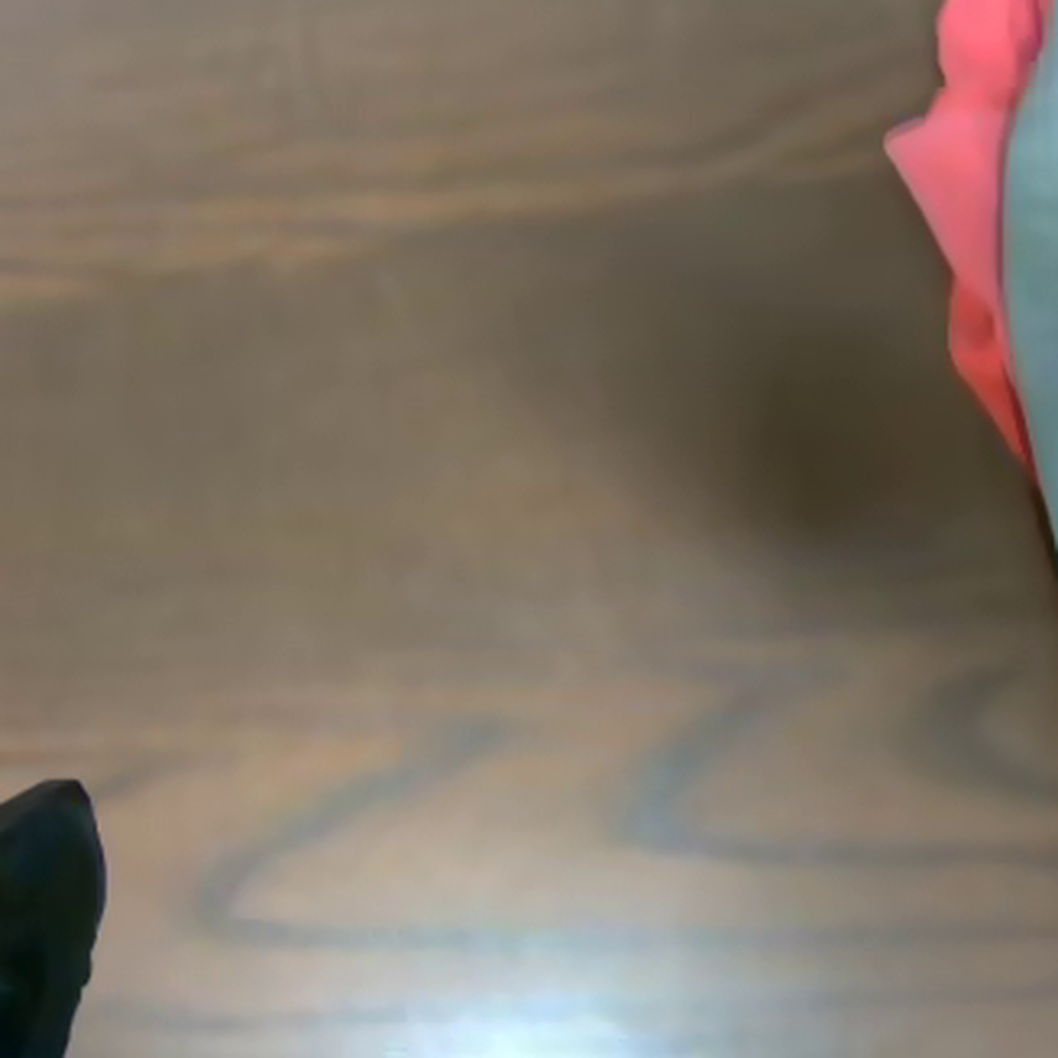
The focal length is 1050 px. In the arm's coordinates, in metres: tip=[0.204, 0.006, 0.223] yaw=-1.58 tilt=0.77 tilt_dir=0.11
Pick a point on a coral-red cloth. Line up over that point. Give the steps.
Coral-red cloth: at (998, 40)
Going straight down, the gripper lands at: (694, 852)
Error right in the picture ≈ 0.113 m
Error up in the picture ≈ 0.271 m
Picture right, in the arm's axes = (cos(yaw), sin(yaw)) = (cos(-1.58), sin(-1.58)) = (-0.009, -1.000)
Picture up, in the arm's axes = (-sin(yaw), cos(yaw)) = (1.000, -0.009)
Move = error right × picture right + error up × picture up = 0.113 × (-0.009, -1.000) + 0.271 × (1.000, -0.009) = (0.270, -0.115) m
Target = tip + move = (0.204, 0.006) + (0.270, -0.115) = (0.474, -0.109) m
Distance to move = √(0.270² + (-0.115)²) = 0.293 m
Already lined up (within 0.02 m)? 0.293 ≥ 0.02, so no
